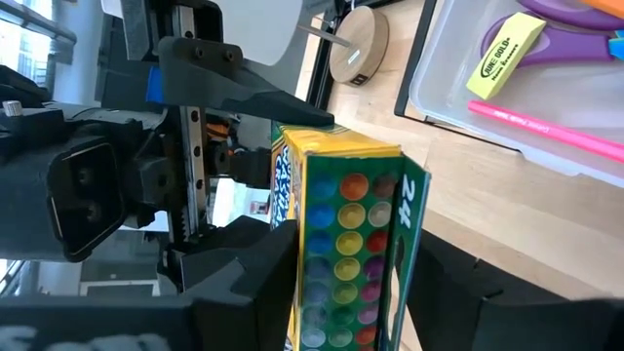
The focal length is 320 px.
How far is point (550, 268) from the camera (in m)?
0.29
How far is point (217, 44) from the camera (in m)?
0.17
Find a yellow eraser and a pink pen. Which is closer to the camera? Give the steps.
Yellow eraser: at (523, 27), depth ≈ 18.0 cm
Pink pen: at (592, 144), depth ≈ 15.3 cm
Depths: 15.3 < 18.0
Closer: pink pen
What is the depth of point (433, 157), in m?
0.43
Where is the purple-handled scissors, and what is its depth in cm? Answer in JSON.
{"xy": [562, 47], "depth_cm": 16.8}
